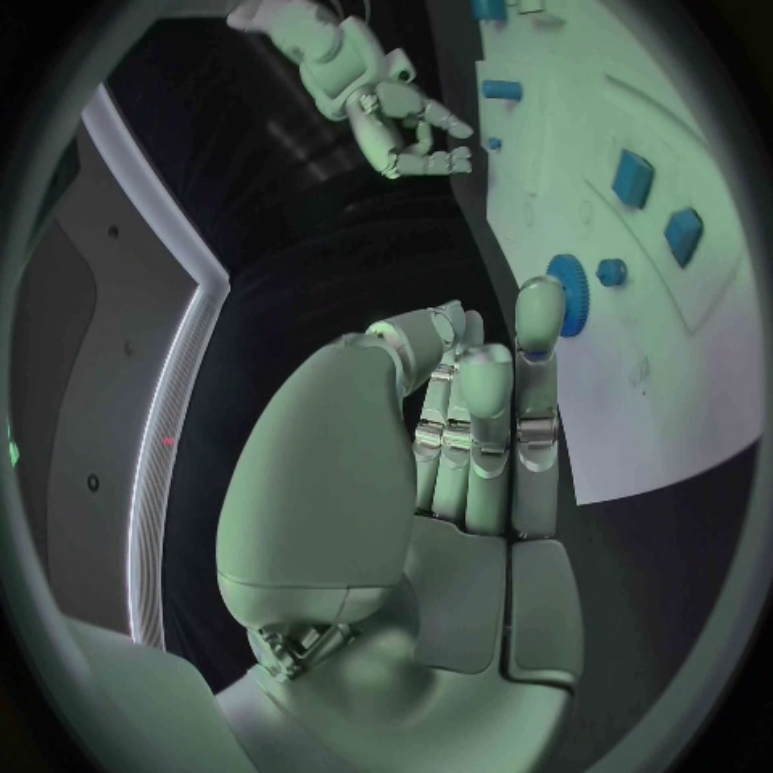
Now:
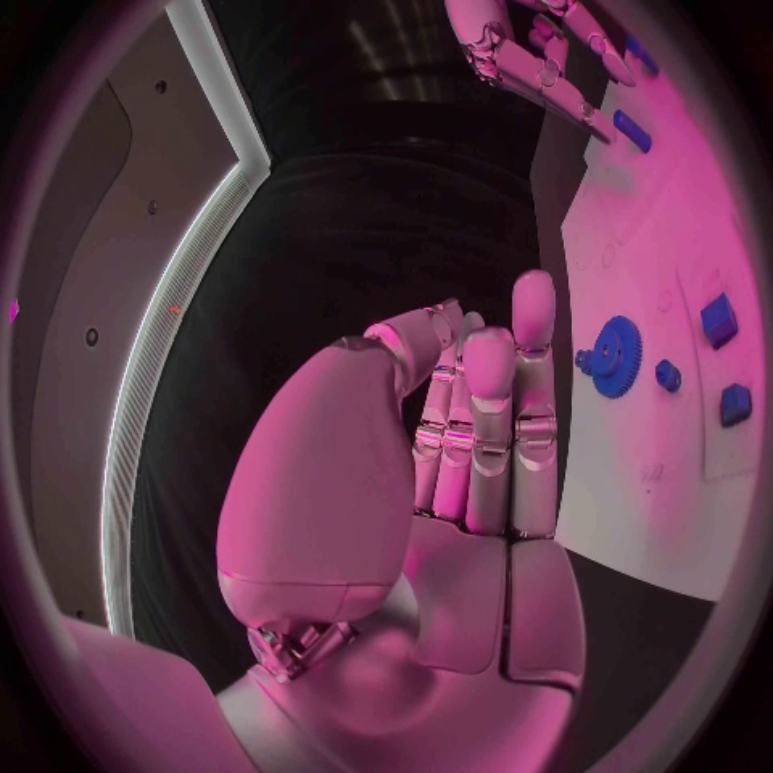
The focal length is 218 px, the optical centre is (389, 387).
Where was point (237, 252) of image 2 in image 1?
[216, 369]
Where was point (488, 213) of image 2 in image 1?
[430, 242]
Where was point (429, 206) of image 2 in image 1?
[376, 261]
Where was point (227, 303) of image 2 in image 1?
[217, 420]
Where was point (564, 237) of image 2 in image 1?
[491, 224]
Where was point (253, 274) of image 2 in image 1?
[235, 385]
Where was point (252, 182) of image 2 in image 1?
[216, 301]
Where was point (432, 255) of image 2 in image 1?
[390, 303]
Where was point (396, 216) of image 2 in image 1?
[350, 283]
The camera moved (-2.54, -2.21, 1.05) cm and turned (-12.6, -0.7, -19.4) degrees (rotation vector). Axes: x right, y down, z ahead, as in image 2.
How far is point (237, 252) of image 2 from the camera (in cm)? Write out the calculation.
Match in image 1: (216, 369)
Lens distortion: too large to triangulate
Depth by eye ≈ 85.1 cm
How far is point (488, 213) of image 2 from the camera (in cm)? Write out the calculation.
Match in image 1: (430, 242)
Lens distortion: too large to triangulate
Depth by eye ≈ 67.9 cm
